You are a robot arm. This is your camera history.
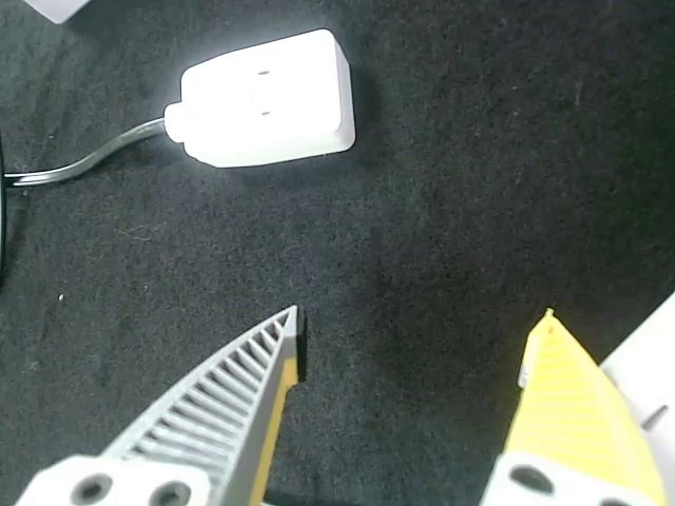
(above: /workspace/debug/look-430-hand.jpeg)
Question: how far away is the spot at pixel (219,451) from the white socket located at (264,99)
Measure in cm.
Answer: Straight-line distance, the white socket located at (264,99) to the spot at pixel (219,451): 8.0 centimeters.

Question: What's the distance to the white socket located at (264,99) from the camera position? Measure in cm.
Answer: The white socket located at (264,99) has a depth from the camera of 11.6 centimeters.

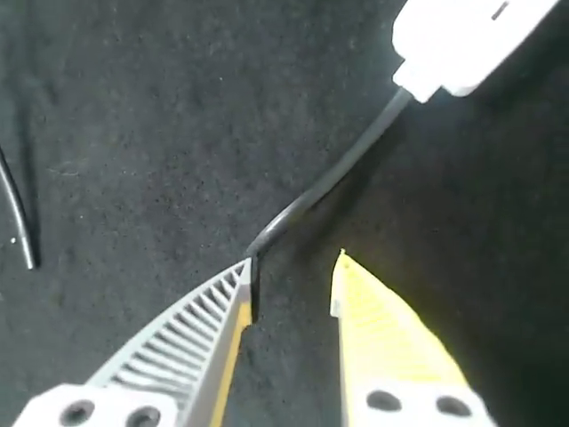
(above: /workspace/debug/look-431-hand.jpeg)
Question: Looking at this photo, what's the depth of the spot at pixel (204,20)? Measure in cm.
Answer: Measured from the camera, the spot at pixel (204,20) is 12.3 centimeters away.

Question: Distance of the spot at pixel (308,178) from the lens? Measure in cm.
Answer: The camera is separated from the spot at pixel (308,178) by 11.7 centimeters.

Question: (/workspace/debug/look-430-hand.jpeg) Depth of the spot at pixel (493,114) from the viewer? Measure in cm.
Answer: The spot at pixel (493,114) has a depth from the camera of 11.7 centimeters.

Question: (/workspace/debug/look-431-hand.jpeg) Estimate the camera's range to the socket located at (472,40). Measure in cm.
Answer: The distance from the camera to the socket located at (472,40) is 9.6 centimeters.

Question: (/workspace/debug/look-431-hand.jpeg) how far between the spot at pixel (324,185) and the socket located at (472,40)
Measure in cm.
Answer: In the real scene, the spot at pixel (324,185) and the socket located at (472,40) are separated by 5.1 centimeters, point to point.

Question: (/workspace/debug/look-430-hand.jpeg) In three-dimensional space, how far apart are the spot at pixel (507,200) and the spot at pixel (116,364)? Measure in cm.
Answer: The direct distance between the spot at pixel (507,200) and the spot at pixel (116,364) works out to 12.3 centimeters.

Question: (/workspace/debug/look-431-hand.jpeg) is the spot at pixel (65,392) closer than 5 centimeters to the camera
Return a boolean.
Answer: false

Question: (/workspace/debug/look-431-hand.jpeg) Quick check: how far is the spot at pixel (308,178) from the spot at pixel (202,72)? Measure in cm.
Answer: Going straight from the spot at pixel (308,178) to the spot at pixel (202,72) covers 4.7 centimeters.

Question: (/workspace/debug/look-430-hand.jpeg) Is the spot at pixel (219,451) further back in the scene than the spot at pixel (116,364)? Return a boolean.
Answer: false

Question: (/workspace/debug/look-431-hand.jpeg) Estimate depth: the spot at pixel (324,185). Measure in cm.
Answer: The camera is separated from the spot at pixel (324,185) by 11.5 centimeters.

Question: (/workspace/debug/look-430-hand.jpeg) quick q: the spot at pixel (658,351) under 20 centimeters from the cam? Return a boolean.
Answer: true

